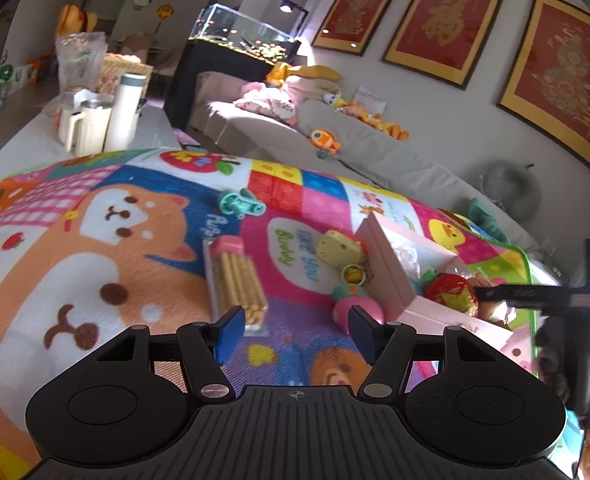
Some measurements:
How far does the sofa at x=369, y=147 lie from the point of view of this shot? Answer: Roughly 145.0 cm.
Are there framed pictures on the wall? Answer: Yes, there are.
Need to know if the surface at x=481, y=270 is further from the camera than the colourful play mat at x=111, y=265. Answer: Yes.
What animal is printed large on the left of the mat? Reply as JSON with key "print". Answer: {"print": "bear"}
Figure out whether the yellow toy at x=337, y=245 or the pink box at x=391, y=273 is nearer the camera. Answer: The pink box.
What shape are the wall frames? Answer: Rectangular
